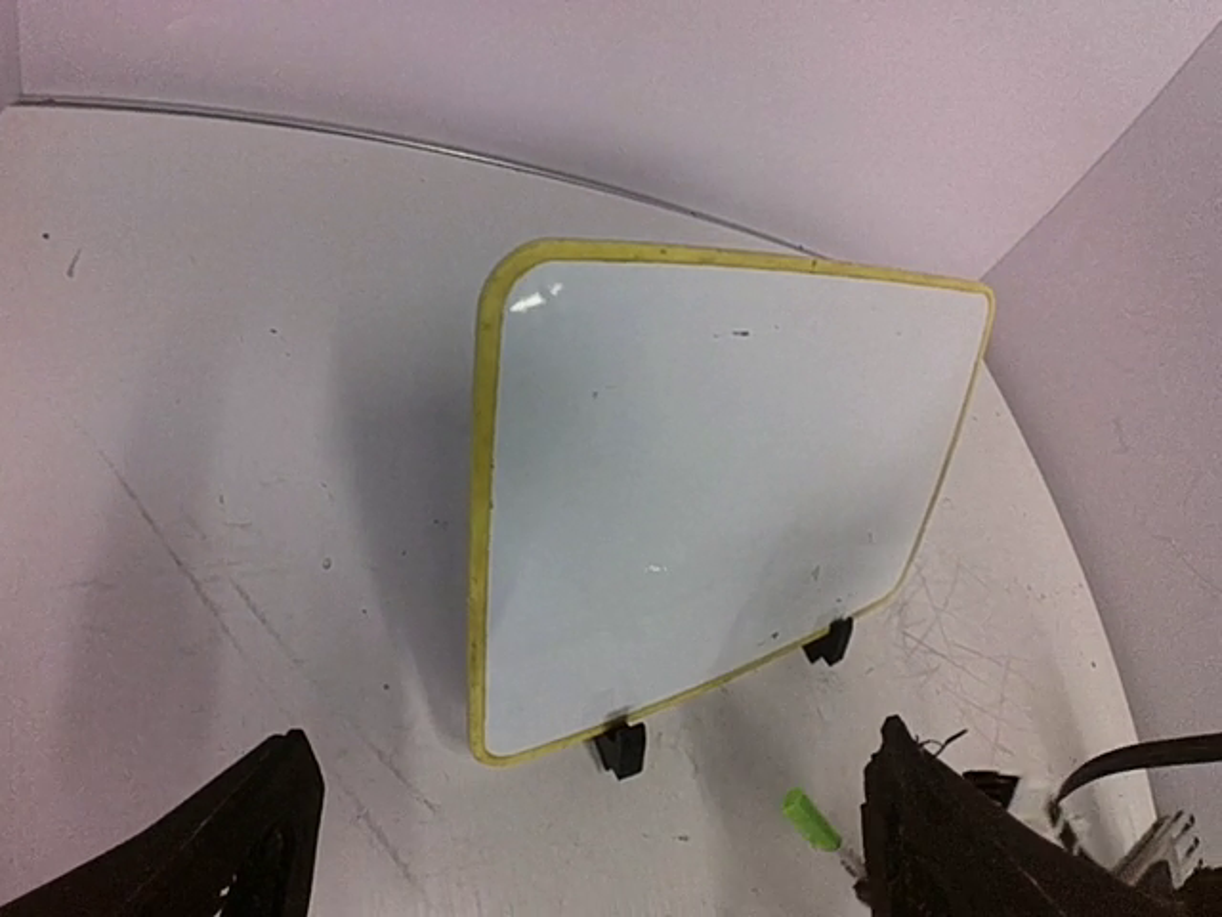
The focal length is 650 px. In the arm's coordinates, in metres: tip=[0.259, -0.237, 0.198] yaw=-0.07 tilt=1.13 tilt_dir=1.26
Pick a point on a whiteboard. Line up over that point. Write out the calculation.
Whiteboard: pixel (715, 430)
Going straight down, the gripper lands at: (389, 816)
Gap right in the picture ≈ 0.073 m
Gap up in the picture ≈ 0.128 m
Picture right, in the arm's axes = (cos(yaw), sin(yaw)) = (cos(-0.07), sin(-0.07)) = (0.998, -0.070)
Picture up, in the arm's axes = (-sin(yaw), cos(yaw)) = (0.070, 0.998)
Move = gap right · picture right + gap up · picture up = 0.073 · (0.998, -0.070) + 0.128 · (0.070, 0.998) = (0.082, 0.123) m
New position = tip + move = (0.259, -0.237) + (0.082, 0.123) = (0.341, -0.114) m
Distance to move = √(0.082² + 0.123²) = 0.148 m
Lined up before the move (within 0.02 m)? 0.148 ≥ 0.02, so no
